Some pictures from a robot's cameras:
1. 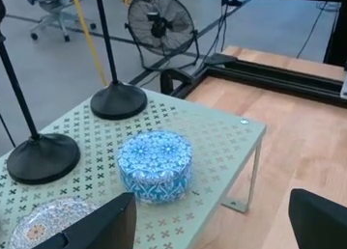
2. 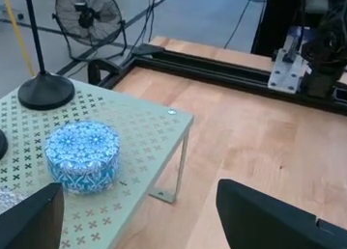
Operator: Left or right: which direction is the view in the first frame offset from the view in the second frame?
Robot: left
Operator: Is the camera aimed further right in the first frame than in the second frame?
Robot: no
